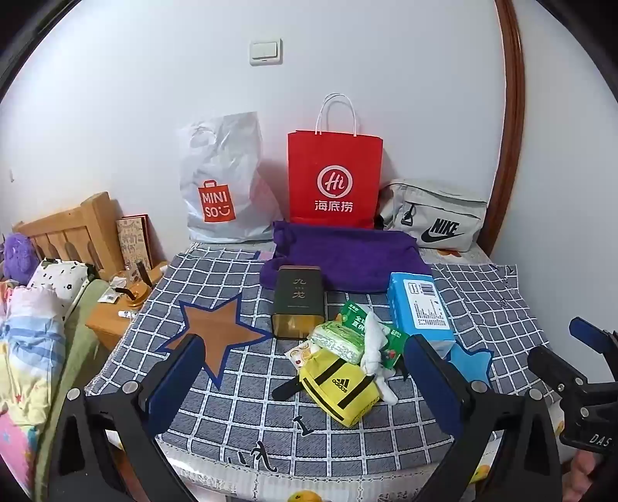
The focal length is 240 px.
depth margin the folded towel @ (348, 255) over the point at (187, 308): 6.2 in.
the tissue box @ (421, 305) depth: 14.0 in.
distance from camera to the tin @ (298, 299): 14.1 in.
the point at (484, 171) or the checked cloth @ (240, 394) farther away: The point at (484, 171).
